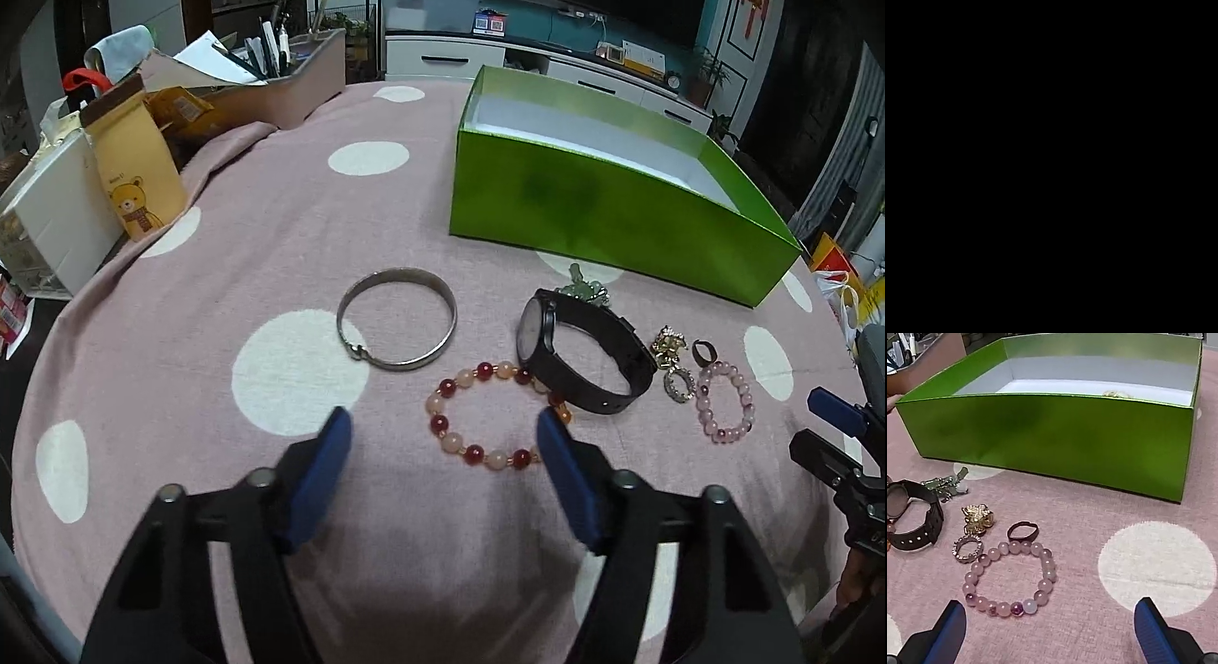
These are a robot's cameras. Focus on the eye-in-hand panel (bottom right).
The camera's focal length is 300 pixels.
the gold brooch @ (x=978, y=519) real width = 2.1 centimetres
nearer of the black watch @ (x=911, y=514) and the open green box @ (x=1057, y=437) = the open green box
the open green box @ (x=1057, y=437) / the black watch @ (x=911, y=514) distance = 14.5 centimetres
